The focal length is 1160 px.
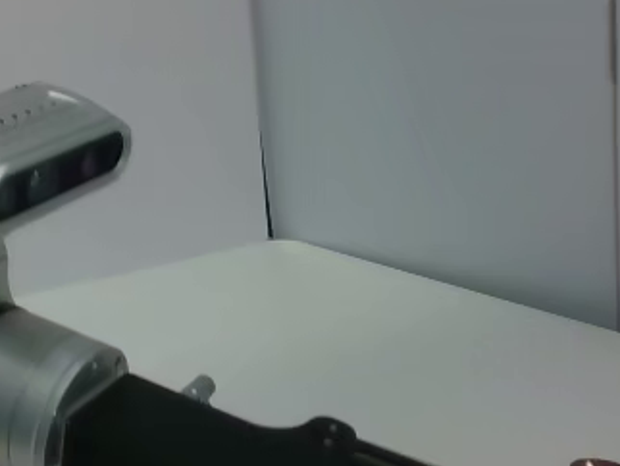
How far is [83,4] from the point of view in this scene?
0.924 meters

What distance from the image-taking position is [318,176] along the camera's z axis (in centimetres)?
98.8

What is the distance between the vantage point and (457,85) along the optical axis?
32.63 inches

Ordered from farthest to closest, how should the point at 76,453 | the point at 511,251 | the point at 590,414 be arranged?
the point at 511,251 > the point at 590,414 > the point at 76,453

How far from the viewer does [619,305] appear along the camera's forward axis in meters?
0.752

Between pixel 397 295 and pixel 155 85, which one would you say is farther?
pixel 155 85

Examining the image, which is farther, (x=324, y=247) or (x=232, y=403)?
(x=324, y=247)

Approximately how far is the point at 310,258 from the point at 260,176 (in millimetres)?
104

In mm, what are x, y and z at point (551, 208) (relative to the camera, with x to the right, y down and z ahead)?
(157, -15, 779)

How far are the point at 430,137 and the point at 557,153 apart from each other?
12.1 centimetres

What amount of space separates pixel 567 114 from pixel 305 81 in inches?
11.04

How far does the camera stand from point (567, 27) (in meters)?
0.738

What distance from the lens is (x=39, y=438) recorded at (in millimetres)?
399

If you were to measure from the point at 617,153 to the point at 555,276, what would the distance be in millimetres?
102

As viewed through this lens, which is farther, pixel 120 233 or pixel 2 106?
pixel 120 233

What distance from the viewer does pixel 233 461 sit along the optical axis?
38.5cm

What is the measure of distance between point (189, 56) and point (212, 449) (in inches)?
25.11

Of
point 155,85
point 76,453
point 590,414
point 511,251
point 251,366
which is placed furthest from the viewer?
point 155,85

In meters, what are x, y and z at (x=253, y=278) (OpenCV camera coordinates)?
(-0.045, 0.036, 0.933)

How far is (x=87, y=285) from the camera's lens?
3.094 feet

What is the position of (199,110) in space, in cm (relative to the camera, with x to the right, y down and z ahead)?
(-9.4, -10.4, 99.6)

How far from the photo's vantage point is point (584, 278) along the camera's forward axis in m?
0.770

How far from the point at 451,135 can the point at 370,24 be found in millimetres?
114
